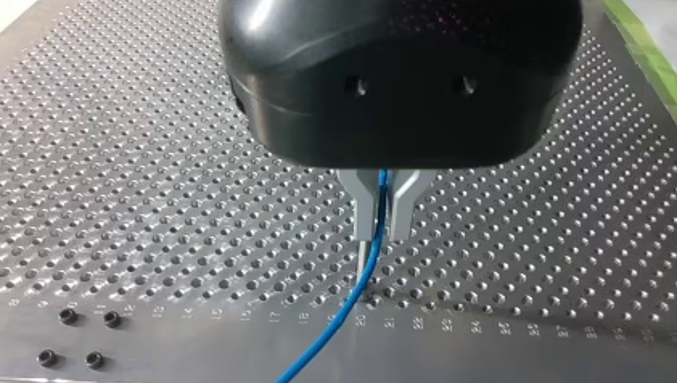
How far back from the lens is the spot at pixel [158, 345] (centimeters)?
31.9 cm.
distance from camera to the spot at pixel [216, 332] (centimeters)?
32.7 cm.
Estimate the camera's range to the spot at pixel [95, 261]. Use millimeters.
367 mm.
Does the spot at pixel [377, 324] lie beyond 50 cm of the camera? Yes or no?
No.
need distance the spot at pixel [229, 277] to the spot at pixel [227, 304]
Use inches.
0.9 in.
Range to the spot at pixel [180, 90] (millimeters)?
538 mm.
